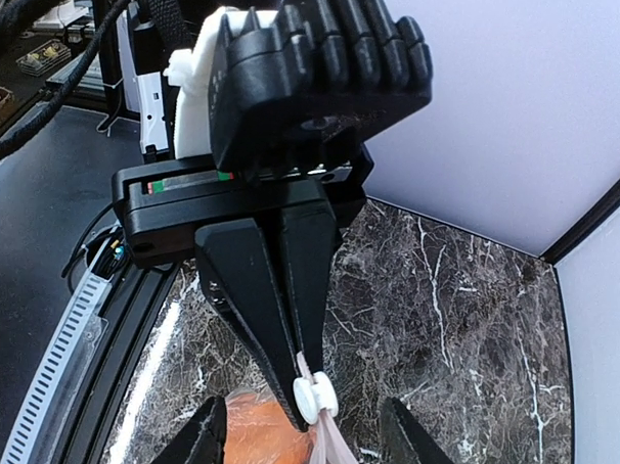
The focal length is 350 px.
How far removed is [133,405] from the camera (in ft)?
1.15

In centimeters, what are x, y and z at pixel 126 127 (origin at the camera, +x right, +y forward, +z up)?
(-36.7, 61.7, 21.2)

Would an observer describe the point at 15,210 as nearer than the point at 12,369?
No

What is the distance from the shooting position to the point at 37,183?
1.617 ft

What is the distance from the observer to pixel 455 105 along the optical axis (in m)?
0.50

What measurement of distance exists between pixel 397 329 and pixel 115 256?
0.43 m

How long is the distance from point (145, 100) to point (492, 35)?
1.547 feet

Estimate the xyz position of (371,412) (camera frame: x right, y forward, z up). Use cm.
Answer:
(8.1, 40.9, -23.4)

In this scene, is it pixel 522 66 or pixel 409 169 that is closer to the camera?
pixel 522 66

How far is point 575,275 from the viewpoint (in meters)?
0.60

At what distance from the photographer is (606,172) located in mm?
506

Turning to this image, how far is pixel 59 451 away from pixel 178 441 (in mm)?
408

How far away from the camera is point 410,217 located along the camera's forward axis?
63.0 cm

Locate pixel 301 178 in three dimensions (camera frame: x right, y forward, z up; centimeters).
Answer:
(-0.3, 12.2, 1.9)

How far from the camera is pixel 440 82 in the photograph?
48.0cm

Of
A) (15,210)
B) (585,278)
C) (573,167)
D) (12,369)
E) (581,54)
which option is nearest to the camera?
(12,369)

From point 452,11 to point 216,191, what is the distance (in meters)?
0.47

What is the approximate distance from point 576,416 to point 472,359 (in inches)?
11.20

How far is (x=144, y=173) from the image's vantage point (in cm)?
10.7

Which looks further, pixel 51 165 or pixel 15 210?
pixel 51 165

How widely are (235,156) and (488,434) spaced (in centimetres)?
54.0

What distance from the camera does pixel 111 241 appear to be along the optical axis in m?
0.47

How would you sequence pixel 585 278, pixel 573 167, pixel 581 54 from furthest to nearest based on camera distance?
pixel 585 278, pixel 573 167, pixel 581 54
